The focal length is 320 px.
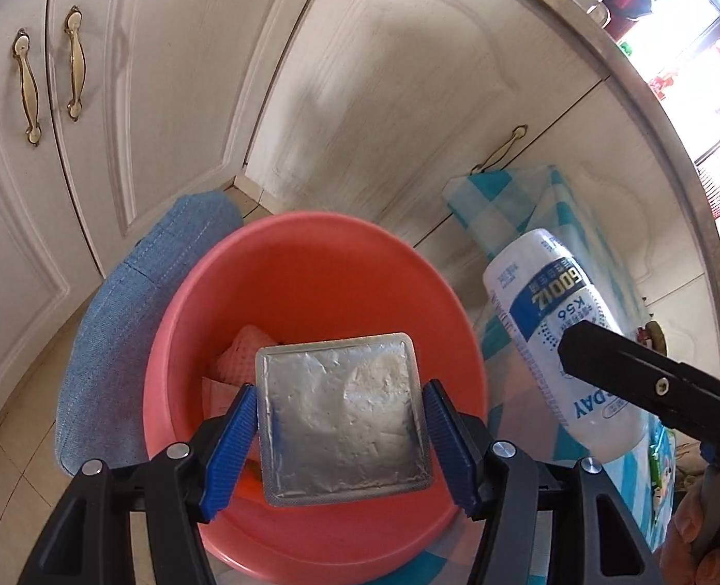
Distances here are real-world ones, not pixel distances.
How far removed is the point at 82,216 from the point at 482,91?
590 millimetres

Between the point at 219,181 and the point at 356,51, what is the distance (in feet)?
1.35

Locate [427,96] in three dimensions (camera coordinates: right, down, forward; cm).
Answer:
(10.8, -30.3, 41.6)

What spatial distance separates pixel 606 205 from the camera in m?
0.39

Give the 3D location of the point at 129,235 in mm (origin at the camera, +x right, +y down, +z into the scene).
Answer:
(-399, -106, 441)

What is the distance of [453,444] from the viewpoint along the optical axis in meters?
0.08

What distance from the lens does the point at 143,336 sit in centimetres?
15.3

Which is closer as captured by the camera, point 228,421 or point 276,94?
point 228,421

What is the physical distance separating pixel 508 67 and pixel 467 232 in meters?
0.31

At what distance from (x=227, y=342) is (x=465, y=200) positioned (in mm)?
413

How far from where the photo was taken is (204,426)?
0.08 metres

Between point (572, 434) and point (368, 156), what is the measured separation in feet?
1.77

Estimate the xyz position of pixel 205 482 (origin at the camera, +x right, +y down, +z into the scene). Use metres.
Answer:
(-0.038, 0.048, 0.063)

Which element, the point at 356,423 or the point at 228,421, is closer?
the point at 228,421

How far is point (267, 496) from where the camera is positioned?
0.09m

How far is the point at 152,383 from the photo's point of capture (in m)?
0.11

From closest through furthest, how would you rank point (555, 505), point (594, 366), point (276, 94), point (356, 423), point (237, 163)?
point (555, 505), point (594, 366), point (356, 423), point (276, 94), point (237, 163)

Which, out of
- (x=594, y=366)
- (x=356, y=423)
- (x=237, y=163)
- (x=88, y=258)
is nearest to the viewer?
(x=594, y=366)

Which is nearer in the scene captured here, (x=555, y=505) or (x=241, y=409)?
(x=555, y=505)

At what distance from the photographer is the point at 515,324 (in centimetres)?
10.7

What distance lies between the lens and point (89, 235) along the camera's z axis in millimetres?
337

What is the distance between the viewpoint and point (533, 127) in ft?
1.23
